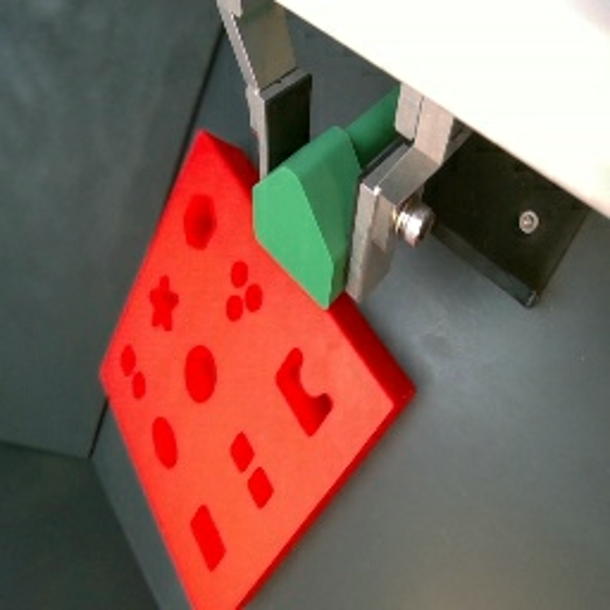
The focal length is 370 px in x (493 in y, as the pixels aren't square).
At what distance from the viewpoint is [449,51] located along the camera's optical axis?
0.068 metres

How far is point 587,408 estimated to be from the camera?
0.209 meters

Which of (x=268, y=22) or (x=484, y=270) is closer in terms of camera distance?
(x=268, y=22)

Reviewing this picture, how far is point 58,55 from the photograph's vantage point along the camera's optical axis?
34.5 cm

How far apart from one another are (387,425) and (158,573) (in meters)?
0.320

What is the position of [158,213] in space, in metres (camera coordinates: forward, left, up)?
(0.408, 0.153, 0.077)

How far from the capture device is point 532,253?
217 mm

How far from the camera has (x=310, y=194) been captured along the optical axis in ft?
0.420

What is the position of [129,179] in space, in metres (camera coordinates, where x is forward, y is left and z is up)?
(0.392, 0.177, 0.101)

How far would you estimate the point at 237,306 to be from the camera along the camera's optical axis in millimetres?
299

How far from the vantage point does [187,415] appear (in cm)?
32.0

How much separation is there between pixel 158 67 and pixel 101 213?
0.130m

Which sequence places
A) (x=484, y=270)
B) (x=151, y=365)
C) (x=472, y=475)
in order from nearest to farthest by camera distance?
(x=484, y=270) < (x=472, y=475) < (x=151, y=365)

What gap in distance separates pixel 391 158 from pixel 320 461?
17.3cm

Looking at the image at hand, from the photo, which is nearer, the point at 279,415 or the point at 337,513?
the point at 279,415

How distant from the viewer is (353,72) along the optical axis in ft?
0.949

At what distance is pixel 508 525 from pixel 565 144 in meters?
0.226

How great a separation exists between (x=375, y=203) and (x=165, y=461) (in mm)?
301

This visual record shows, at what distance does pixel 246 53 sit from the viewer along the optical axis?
0.416 ft

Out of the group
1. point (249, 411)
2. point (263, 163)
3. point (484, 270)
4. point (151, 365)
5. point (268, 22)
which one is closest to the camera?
point (268, 22)

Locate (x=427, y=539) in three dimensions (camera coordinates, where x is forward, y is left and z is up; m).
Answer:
(0.257, -0.090, -0.121)

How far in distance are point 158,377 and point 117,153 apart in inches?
7.12

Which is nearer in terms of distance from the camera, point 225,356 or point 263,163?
point 263,163
